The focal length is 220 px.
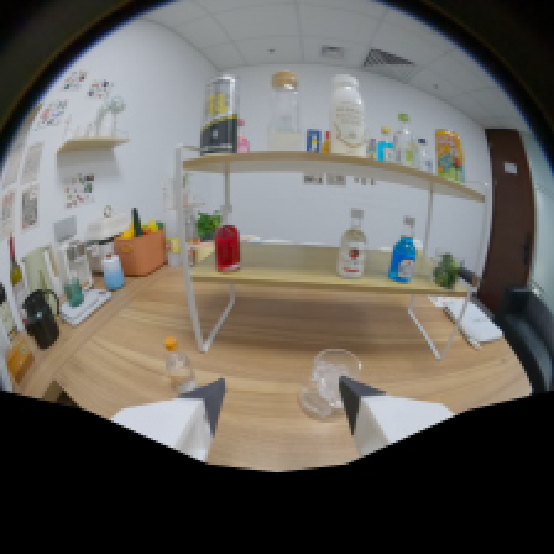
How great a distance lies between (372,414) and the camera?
7.2 centimetres

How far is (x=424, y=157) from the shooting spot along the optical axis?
0.952 feet

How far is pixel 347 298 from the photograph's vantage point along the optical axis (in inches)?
22.82

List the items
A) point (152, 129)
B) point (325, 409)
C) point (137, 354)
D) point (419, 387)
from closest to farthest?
point (325, 409), point (419, 387), point (137, 354), point (152, 129)

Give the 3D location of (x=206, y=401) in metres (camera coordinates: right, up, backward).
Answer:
(-0.036, -0.063, -0.093)

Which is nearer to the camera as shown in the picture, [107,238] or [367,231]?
[107,238]

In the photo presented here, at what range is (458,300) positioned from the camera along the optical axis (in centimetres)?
54.7

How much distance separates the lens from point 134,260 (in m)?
0.656

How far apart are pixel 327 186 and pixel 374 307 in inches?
65.90

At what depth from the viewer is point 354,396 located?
0.314 feet

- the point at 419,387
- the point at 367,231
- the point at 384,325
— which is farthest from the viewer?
the point at 367,231

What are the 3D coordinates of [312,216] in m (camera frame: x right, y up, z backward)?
(0.346, 0.604, -2.021)

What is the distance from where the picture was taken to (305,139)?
5.698ft

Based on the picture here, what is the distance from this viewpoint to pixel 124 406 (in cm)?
22.6

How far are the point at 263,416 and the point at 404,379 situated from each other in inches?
9.69

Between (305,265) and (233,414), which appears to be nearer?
(233,414)

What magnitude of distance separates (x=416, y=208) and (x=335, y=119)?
217.0cm

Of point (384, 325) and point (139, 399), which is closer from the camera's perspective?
point (139, 399)

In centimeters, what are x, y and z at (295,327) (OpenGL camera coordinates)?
(4.0, -10.6, -45.8)

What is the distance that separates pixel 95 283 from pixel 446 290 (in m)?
1.061

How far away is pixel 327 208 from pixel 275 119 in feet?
6.145

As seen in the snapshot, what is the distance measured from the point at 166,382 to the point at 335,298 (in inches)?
18.26

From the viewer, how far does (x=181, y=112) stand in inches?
46.57
